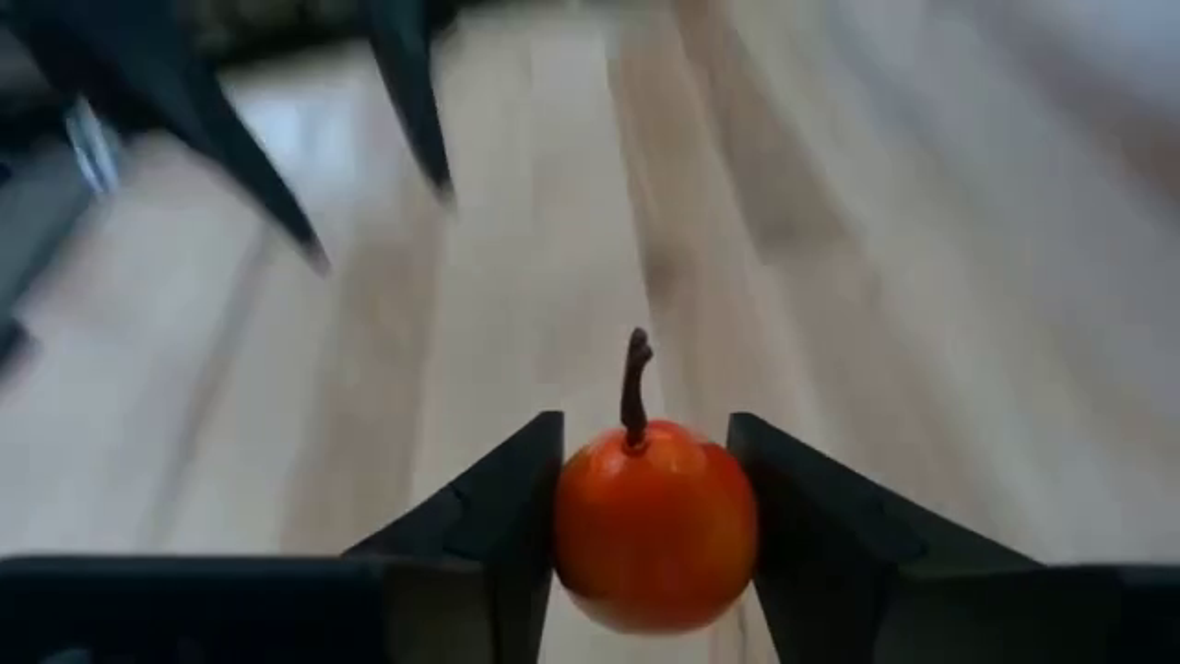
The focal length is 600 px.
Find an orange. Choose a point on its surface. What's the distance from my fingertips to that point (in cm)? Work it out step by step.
Where the fingertips would meet: pixel (652, 439), depth: about 10.9 cm
Orange: pixel (657, 522), depth: about 7.7 cm
Forward = object depth - fingertip depth = 7.7 - 10.9 = -3.2 cm
Right of the fingertips: about -0.3 cm
Down from the fingertips: about 0.5 cm
Straight-line distance = sqrt(forward^2 + right^2 + down^2) = sqrt((-3.2)^2 + (-0.3)^2 + 0.5^2) = 3.3 cm
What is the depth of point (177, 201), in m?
0.34
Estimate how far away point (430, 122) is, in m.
0.15
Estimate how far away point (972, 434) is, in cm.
16.5
